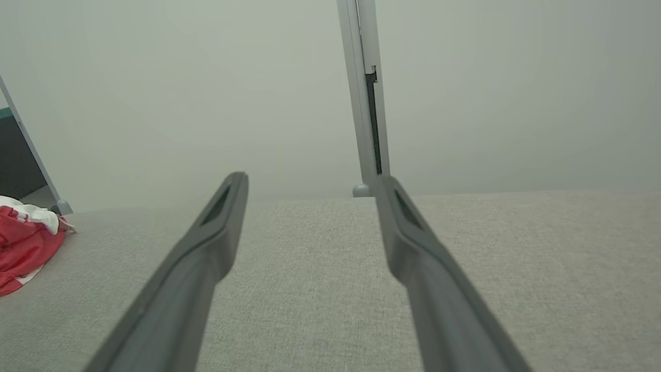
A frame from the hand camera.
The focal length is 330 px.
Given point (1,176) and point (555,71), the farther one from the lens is point (1,176).
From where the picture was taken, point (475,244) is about 324 mm away.
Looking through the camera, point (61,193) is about 977 mm away.
